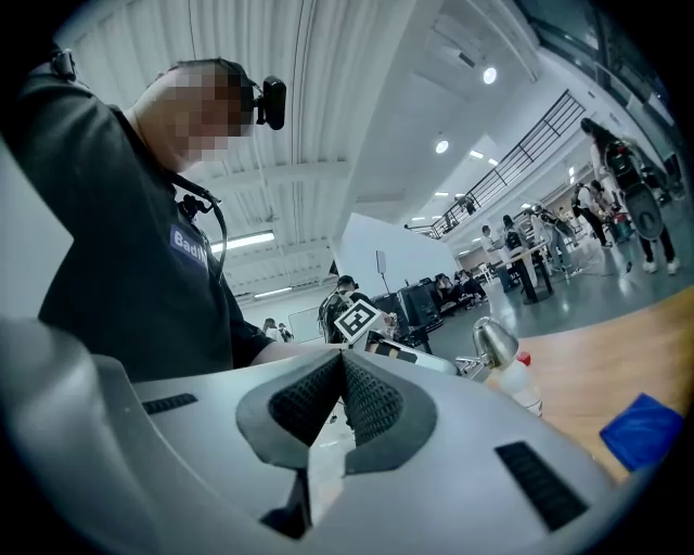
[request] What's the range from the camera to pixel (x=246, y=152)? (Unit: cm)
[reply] 126.6 cm
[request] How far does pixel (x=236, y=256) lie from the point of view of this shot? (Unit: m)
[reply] 2.988 m
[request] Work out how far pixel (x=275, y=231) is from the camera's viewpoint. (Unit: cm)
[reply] 271.1 cm
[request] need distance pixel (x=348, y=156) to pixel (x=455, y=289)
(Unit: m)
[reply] 3.918 m
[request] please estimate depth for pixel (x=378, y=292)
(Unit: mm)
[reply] 3345 mm
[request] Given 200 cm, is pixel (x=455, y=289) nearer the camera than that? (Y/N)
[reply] N
